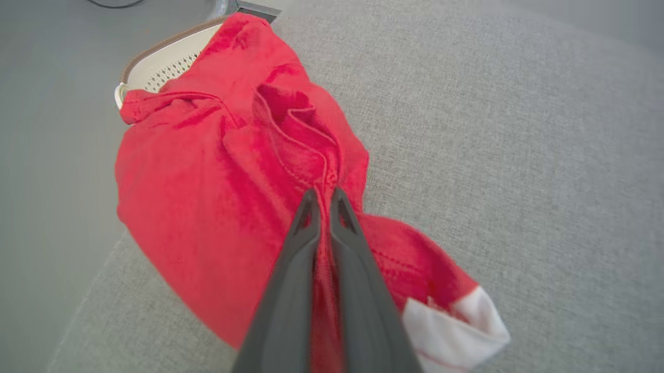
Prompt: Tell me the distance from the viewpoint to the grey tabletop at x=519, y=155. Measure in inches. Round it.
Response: 6 inches

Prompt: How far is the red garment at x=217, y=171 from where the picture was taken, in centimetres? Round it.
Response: 14 centimetres

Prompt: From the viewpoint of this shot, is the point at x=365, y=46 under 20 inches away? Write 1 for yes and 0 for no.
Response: 1

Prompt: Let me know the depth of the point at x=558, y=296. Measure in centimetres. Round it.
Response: 12 centimetres

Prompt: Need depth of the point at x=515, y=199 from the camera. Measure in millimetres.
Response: 139 millimetres

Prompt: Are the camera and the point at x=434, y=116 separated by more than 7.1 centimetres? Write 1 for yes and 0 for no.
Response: 1

